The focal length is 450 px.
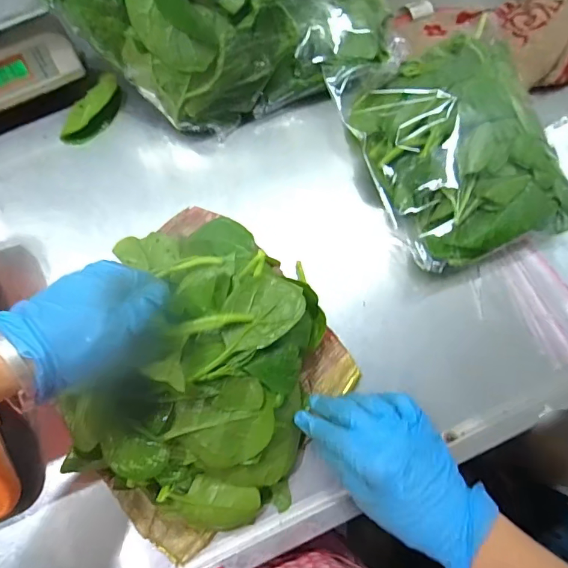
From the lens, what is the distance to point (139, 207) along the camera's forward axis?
0.514 m

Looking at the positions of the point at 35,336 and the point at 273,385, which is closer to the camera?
the point at 35,336

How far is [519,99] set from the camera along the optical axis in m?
0.495

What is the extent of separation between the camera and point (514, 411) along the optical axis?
46.1 cm

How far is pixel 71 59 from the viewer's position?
504mm

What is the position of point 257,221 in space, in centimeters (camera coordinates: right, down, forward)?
(-3.1, -7.2, 52.5)

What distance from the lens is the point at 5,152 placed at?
518 mm

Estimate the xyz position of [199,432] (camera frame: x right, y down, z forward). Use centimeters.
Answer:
(-7.1, 12.4, 37.1)

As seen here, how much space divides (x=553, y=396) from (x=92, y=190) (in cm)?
54.2

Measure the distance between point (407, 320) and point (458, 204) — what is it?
0.129 meters

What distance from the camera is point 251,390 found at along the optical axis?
0.379 m

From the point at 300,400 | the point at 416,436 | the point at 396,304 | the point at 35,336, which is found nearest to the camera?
the point at 35,336

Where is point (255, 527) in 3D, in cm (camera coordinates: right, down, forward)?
(-2.7, 22.8, 41.8)

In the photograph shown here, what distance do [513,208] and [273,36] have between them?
1.012ft

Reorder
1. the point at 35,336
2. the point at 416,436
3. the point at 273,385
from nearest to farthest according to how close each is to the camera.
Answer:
1. the point at 35,336
2. the point at 416,436
3. the point at 273,385

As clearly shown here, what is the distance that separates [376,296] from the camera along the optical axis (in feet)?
1.627

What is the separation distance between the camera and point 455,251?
46.9 centimetres

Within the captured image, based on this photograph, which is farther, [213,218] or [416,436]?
[213,218]

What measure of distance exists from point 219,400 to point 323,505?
14.6cm

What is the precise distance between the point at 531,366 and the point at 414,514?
9.65 inches

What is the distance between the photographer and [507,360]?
19.09 inches

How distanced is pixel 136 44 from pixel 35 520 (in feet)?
1.538

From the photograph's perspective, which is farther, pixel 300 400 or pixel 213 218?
pixel 213 218
